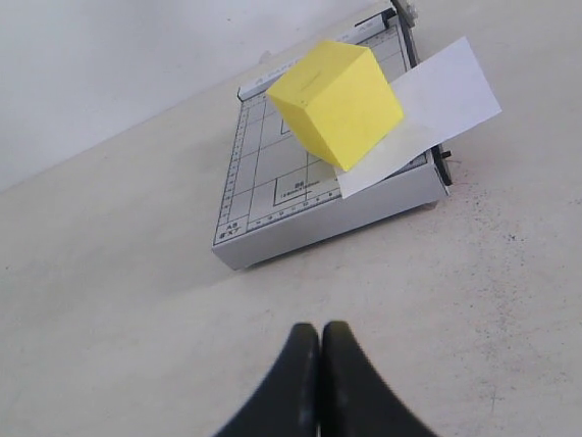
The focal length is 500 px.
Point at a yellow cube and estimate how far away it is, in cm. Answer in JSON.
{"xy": [336, 101], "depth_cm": 33.2}
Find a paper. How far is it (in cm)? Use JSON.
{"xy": [444, 96], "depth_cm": 35.2}
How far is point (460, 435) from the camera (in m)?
0.247
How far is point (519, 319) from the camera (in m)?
0.269
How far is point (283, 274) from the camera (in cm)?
38.2
